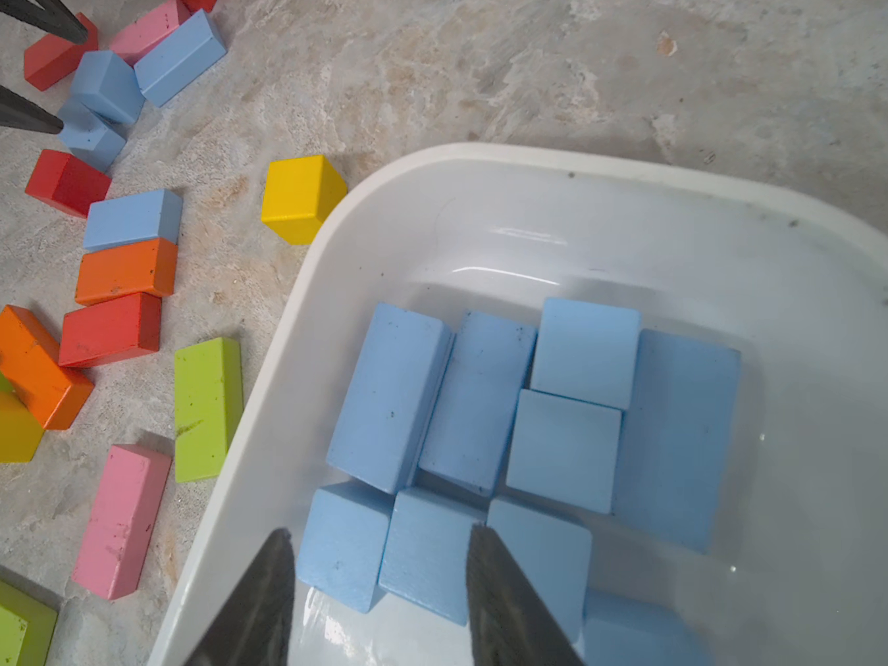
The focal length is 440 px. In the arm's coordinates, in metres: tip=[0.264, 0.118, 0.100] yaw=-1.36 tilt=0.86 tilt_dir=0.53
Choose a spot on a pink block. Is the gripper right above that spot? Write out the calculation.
Pink block: pixel (106, 568)
Going straight down, the gripper lands at: (444, 519)
Gap right in the image ≈ -0.170 m
Gap up in the image ≈ -0.029 m
Image right, in the arm's axes = (cos(yaw), sin(yaw)) = (cos(-1.36), sin(-1.36)) = (0.209, -0.978)
Image up, in the arm's axes = (-sin(yaw), cos(yaw)) = (0.978, 0.209)
Move = gap right · image right + gap up · image up = -0.170 · (0.209, -0.978) + (-0.029) · (0.978, 0.209) = (-0.064, 0.160) m
New position = tip + move = (0.264, 0.118) + (-0.064, 0.160) = (0.200, 0.278) m
Distance to move = √((-0.064)² + 0.160²) = 0.172 m
Lined up (within 0.02 m)? 0.172 ≥ 0.02, so no
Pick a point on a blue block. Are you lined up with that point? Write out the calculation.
Blue block: pixel (401, 365)
Going straight down, the gripper lands at: (444, 519)
Gap right in the image ≈ -0.014 m
Gap up in the image ≈ 0.048 m
Image right, in the arm's axes = (cos(yaw), sin(yaw)) = (cos(-1.36), sin(-1.36)) = (0.209, -0.978)
Image up, in the arm's axes = (-sin(yaw), cos(yaw)) = (0.978, 0.209)
Move = gap right · image right + gap up · image up = -0.014 · (0.209, -0.978) + 0.048 · (0.978, 0.209) = (0.044, 0.024) m
New position = tip + move = (0.264, 0.118) + (0.044, 0.024) = (0.308, 0.142) m
Distance to move = √(0.044² + 0.024²) = 0.050 m
Lined up (within 0.02 m)? 0.050 ≥ 0.02, so no
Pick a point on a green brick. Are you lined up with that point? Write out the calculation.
Green brick: pixel (208, 365)
Going straight down, the gripper lands at: (444, 519)
Gap right in the image ≈ -0.120 m
Gap up in the image ≈ 0.058 m
Image right, in the arm's axes = (cos(yaw), sin(yaw)) = (cos(-1.36), sin(-1.36)) = (0.209, -0.978)
Image up, in the arm's axes = (-sin(yaw), cos(yaw)) = (0.978, 0.209)
Move = gap right · image right + gap up · image up = -0.120 · (0.209, -0.978) + 0.058 · (0.978, 0.209) = (0.032, 0.129) m
New position = tip + move = (0.264, 0.118) + (0.032, 0.129) = (0.296, 0.247) m
Distance to move = √(0.032² + 0.129²) = 0.133 m
Lined up (within 0.02 m)? 0.133 ≥ 0.02, so no
